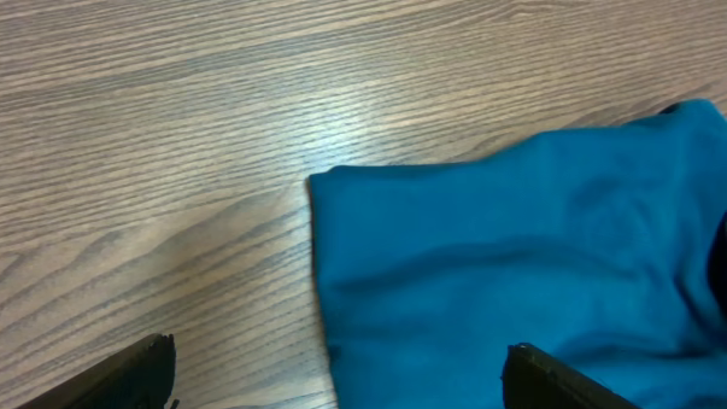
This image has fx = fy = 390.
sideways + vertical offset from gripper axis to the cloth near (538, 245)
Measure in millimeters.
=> 127 right, 55 down
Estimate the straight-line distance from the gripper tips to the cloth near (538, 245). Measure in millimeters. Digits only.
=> 202
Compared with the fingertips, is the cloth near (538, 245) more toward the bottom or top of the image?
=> top
